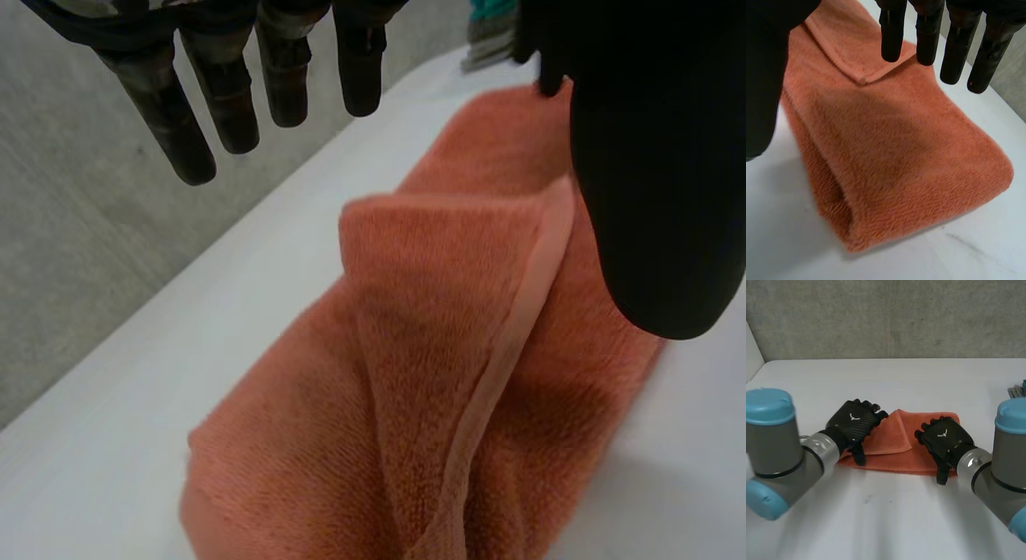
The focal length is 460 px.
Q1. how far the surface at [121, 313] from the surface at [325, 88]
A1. 48.1 cm

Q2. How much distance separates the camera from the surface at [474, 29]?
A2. 61.0 cm

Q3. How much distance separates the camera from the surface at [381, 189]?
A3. 44.4 cm

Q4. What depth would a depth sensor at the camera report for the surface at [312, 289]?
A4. 35.5 cm

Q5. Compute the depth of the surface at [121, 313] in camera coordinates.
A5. 58.6 cm

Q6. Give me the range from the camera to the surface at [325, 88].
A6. 77.7 cm

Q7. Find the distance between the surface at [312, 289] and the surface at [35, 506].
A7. 24.4 cm

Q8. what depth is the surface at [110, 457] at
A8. 31.4 cm

